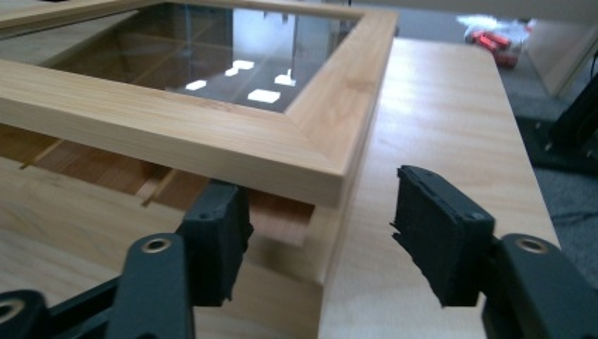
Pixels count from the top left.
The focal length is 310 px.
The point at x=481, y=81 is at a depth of 33.2 centimetres.
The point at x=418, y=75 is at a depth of 34.2 centimetres.
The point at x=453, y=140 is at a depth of 26.6 centimetres.
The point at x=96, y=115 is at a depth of 9.0 centimetres.
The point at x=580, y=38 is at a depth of 138.8 centimetres.
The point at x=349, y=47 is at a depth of 18.5 centimetres.
